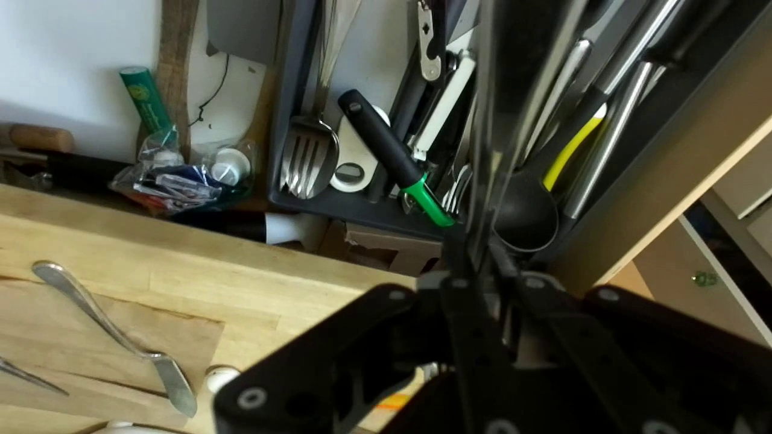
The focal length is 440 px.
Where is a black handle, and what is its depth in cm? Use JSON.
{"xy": [389, 151], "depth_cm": 40.7}
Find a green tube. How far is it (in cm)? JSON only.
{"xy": [137, 79], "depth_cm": 37.4}
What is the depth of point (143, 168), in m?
0.394
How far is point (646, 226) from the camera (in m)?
0.417
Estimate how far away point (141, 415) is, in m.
0.429
